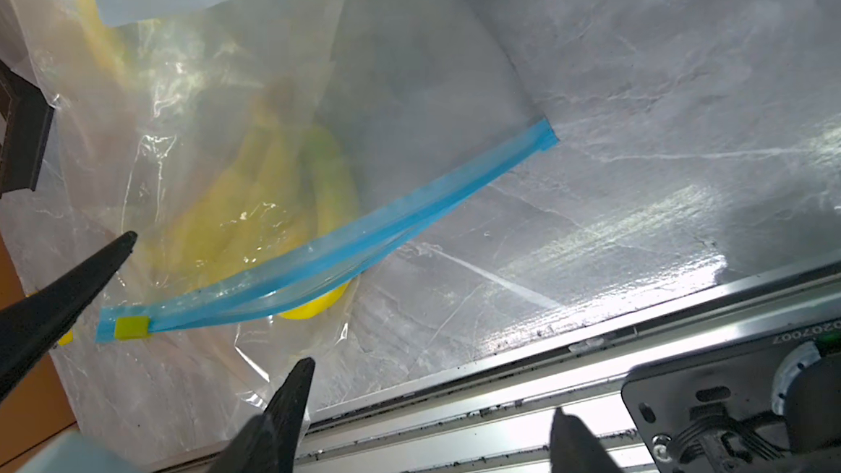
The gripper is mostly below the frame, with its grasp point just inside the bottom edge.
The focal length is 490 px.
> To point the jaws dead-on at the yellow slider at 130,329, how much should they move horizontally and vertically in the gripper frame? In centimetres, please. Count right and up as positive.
[-12.6, -6.7]
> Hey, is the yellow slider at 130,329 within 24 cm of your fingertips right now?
Yes
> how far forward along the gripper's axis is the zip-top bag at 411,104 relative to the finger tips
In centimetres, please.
23.7
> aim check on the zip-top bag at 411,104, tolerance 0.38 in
No
